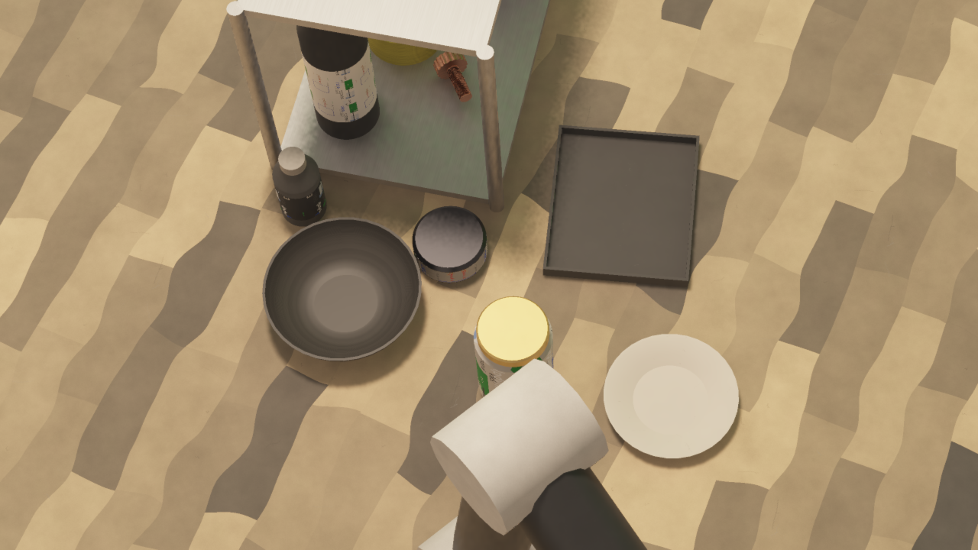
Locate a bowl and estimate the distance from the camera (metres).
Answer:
(341, 289), 2.275 metres

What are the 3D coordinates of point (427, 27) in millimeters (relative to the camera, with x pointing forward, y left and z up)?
(2041, 63, 254)

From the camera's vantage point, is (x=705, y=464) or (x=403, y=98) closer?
(x=705, y=464)

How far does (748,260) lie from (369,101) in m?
0.472

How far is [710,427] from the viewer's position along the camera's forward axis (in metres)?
2.174

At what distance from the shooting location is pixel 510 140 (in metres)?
2.344

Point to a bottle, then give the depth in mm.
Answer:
[299,187], 2243 mm

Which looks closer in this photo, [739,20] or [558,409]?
[558,409]

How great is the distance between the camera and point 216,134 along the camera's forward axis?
2.377 metres

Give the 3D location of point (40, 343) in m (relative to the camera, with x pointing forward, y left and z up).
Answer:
(2.264, 0.508, -0.078)

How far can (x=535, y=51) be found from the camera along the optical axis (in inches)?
94.53

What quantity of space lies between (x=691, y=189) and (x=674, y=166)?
0.035 m

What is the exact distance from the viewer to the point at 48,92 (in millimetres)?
2413

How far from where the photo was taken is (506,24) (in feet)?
7.925

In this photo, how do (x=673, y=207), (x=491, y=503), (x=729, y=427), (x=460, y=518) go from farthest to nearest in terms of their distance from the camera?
(x=673, y=207) > (x=729, y=427) > (x=460, y=518) > (x=491, y=503)

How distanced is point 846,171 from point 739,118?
140 mm

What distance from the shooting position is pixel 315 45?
2183 mm

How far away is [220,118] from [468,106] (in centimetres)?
29.8

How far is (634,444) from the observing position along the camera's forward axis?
2.163 meters
